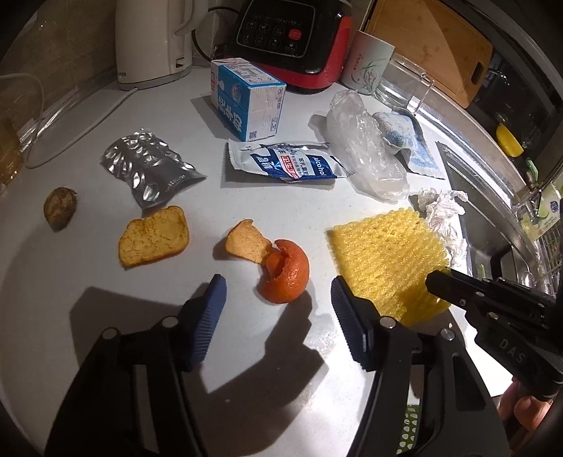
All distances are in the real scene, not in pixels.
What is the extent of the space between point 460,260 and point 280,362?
233 mm

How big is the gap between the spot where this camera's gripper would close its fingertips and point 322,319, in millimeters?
40

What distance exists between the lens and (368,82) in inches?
13.52

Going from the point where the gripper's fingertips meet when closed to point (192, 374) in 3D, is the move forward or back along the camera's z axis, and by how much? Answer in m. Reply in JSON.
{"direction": "back", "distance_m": 0.031}

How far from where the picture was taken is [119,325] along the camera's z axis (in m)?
0.103

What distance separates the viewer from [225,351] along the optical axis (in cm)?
11.2

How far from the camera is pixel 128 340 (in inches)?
2.45

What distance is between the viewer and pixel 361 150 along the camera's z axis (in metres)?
0.193

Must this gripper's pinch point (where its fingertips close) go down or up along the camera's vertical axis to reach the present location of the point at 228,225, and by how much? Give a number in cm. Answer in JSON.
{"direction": "up", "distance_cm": 3.7}

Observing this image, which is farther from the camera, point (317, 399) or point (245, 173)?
point (245, 173)

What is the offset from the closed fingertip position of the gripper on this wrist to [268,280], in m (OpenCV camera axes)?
(-0.005, -0.004, -0.001)

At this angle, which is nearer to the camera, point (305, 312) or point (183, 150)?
point (305, 312)

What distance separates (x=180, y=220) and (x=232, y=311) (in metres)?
0.070

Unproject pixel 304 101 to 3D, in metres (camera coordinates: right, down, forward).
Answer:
(0.041, -0.194, 0.287)

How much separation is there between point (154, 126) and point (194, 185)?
0.116m

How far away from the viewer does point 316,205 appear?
18.2 centimetres

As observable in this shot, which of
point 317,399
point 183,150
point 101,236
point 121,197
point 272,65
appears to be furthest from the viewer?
point 272,65

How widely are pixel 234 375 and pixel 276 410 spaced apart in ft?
0.113

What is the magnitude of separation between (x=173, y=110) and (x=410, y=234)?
298 mm

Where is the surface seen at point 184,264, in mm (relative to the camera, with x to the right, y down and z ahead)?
(-62, 24, 134)

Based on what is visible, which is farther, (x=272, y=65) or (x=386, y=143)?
(x=272, y=65)

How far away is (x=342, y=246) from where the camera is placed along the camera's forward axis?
0.156 m

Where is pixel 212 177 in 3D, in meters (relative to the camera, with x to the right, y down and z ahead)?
(-0.056, -0.044, 0.177)

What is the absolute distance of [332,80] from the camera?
1.039 ft

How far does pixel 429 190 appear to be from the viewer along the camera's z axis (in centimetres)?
19.7

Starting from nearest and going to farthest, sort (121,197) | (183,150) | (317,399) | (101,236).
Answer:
(317,399) < (101,236) < (121,197) < (183,150)

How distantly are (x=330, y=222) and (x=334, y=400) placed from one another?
137 millimetres
